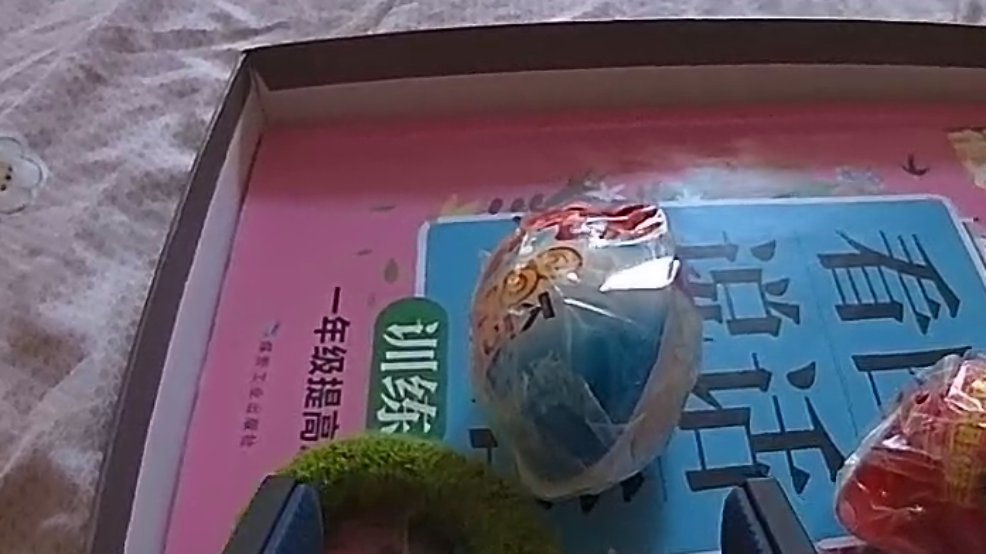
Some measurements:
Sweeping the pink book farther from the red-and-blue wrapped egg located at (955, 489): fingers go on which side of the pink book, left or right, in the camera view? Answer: Right
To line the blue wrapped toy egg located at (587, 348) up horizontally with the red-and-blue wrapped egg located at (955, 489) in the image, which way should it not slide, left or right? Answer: Left
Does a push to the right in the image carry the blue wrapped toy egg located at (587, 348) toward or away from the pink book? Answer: Away from
